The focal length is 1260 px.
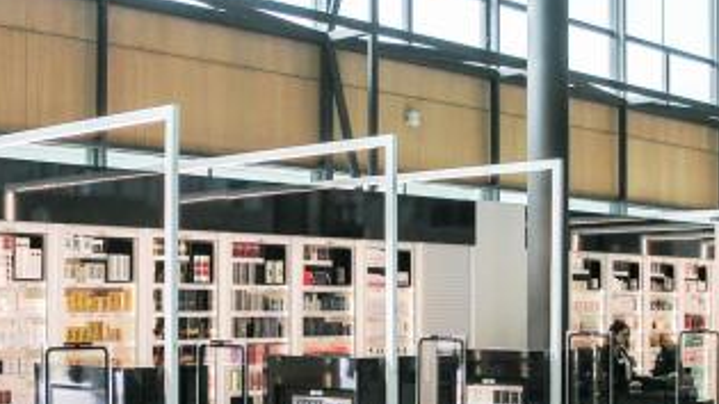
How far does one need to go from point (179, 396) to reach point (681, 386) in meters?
5.36

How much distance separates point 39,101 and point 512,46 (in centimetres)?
600

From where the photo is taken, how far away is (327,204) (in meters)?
10.3

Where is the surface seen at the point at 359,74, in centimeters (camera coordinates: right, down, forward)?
(0, -123, 1221)

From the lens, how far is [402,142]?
1270cm

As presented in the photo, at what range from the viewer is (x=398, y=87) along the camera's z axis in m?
12.6

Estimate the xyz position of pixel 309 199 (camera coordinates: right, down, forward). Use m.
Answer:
(-0.41, -0.02, 10.19)

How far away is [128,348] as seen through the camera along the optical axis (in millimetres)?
9119

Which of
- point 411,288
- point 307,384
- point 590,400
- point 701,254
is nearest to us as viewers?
point 307,384

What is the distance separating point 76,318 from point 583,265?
20.5 ft

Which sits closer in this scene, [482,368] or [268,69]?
[482,368]

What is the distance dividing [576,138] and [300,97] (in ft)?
14.4

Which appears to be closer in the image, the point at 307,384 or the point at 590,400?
the point at 307,384

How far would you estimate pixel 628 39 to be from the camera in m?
15.4

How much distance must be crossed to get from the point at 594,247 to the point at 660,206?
358 cm

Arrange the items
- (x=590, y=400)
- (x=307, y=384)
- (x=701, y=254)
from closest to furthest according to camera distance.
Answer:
(x=307, y=384), (x=590, y=400), (x=701, y=254)

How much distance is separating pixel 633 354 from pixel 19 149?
7497mm

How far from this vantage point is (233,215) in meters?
9.69

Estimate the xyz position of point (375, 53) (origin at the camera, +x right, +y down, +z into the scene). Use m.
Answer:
(0.15, -1.39, 11.87)

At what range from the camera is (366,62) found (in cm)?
1223

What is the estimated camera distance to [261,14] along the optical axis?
1121 centimetres

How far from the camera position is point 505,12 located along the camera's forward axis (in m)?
13.9

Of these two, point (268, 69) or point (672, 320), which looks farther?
point (672, 320)
